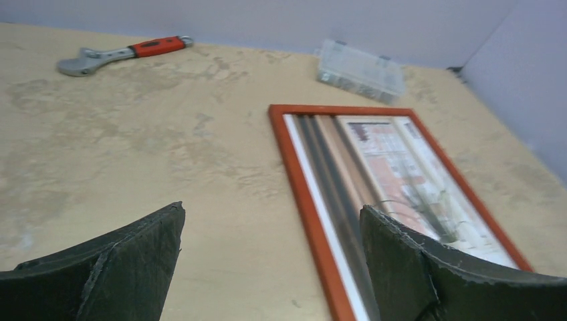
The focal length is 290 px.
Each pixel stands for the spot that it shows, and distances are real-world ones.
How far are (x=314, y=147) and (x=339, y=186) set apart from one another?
8.4 cm

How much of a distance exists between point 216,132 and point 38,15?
41.9 centimetres

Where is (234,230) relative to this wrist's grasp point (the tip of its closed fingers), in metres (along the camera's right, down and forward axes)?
(-0.062, 0.063, 0.223)

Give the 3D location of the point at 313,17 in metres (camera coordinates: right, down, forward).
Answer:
(0.060, -0.338, 0.662)

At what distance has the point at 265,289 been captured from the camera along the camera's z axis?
1.096 feet

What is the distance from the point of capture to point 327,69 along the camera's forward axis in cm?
64.3

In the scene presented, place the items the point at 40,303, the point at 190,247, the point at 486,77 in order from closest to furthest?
the point at 40,303, the point at 190,247, the point at 486,77

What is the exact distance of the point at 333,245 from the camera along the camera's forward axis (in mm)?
386

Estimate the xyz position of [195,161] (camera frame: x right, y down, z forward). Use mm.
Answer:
(-137, -2, 425)

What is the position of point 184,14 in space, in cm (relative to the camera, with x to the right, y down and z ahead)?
(-21.6, -30.9, 59.1)

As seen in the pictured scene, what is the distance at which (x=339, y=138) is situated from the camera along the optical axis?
1.744 ft

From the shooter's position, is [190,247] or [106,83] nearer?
[190,247]

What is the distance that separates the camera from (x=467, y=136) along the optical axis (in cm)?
66.0

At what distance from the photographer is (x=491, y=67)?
83.3 cm

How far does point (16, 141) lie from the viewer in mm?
374

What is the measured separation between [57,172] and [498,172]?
775 mm

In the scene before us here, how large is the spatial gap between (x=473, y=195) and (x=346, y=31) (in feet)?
1.55

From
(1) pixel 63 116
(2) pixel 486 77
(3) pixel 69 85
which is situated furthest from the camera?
(2) pixel 486 77

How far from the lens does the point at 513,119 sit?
782 mm

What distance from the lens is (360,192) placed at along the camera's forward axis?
460mm

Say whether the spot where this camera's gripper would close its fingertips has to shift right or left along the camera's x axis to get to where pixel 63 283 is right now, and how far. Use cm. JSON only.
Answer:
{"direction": "left", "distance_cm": 4.4}

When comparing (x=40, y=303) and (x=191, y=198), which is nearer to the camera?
(x=40, y=303)

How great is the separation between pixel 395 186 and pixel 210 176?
0.997 ft

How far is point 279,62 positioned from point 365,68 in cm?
20.3

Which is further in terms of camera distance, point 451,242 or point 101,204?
point 451,242

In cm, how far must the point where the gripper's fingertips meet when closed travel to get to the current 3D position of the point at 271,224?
25.0

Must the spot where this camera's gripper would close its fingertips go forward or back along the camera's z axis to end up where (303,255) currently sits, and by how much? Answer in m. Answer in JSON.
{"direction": "forward", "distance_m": 0.225}
